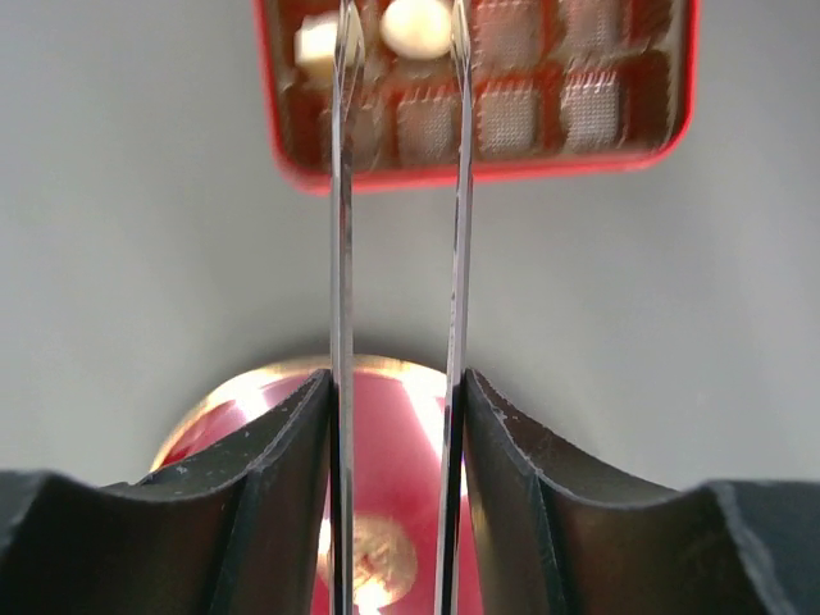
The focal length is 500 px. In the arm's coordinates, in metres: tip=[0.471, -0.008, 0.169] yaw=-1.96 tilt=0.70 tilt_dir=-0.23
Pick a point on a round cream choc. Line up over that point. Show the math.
Round cream choc: at (417, 26)
Where the gripper would land: (434, 300)
Error right in the picture ≈ -0.007 m
Error up in the picture ≈ 0.136 m
Picture right, in the arm's axes = (cos(yaw), sin(yaw)) = (cos(-1.96), sin(-1.96)) = (-0.379, -0.925)
Picture up, in the arm's axes = (-sin(yaw), cos(yaw)) = (0.925, -0.379)
Move = error right × picture right + error up × picture up = -0.007 × (-0.379, -0.925) + 0.136 × (0.925, -0.379) = (0.128, -0.045) m
Target = tip + move = (0.471, -0.008) + (0.128, -0.045) = (0.599, -0.053) m
Distance to move = √(0.128² + (-0.045)²) = 0.136 m
Lined up before the move (within 0.02 m)? 0.136 ≥ 0.02, so no
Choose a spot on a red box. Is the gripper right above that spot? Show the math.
Red box: at (487, 173)
Where the gripper would land: (434, 300)
Error right in the picture ≈ 0.027 m
Error up in the picture ≈ 0.067 m
Picture right, in the arm's axes = (cos(yaw), sin(yaw)) = (cos(-1.96), sin(-1.96)) = (-0.379, -0.925)
Picture up, in the arm's axes = (-sin(yaw), cos(yaw)) = (0.925, -0.379)
Move = error right × picture right + error up × picture up = 0.027 × (-0.379, -0.925) + 0.067 × (0.925, -0.379) = (0.052, -0.050) m
Target = tip + move = (0.471, -0.008) + (0.052, -0.050) = (0.523, -0.058) m
Distance to move = √(0.052² + (-0.050)²) = 0.072 m
Lined up (within 0.02 m)? 0.072 ≥ 0.02, so no
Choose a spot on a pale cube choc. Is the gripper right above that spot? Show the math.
Pale cube choc: at (317, 45)
Where the gripper would land: (434, 300)
Error right in the picture ≈ -0.054 m
Error up in the picture ≈ 0.126 m
Picture right, in the arm's axes = (cos(yaw), sin(yaw)) = (cos(-1.96), sin(-1.96)) = (-0.379, -0.925)
Picture up, in the arm's axes = (-sin(yaw), cos(yaw)) = (0.925, -0.379)
Move = error right × picture right + error up × picture up = -0.054 × (-0.379, -0.925) + 0.126 × (0.925, -0.379) = (0.137, 0.002) m
Target = tip + move = (0.471, -0.008) + (0.137, 0.002) = (0.608, -0.006) m
Distance to move = √(0.137² + 0.002²) = 0.137 m
Lined up (within 0.02 m)? 0.137 ≥ 0.02, so no
